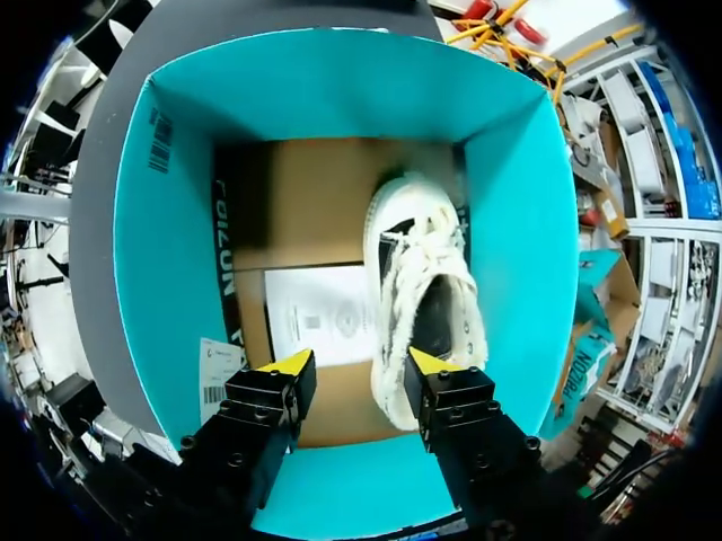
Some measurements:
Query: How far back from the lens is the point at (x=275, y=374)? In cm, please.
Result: 9 centimetres
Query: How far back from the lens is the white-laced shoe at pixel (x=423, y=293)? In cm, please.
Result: 16 centimetres
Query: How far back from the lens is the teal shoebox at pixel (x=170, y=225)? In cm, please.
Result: 12 centimetres
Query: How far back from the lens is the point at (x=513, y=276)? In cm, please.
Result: 18 centimetres
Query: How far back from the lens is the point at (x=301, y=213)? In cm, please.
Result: 23 centimetres
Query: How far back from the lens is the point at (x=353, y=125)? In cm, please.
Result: 20 centimetres
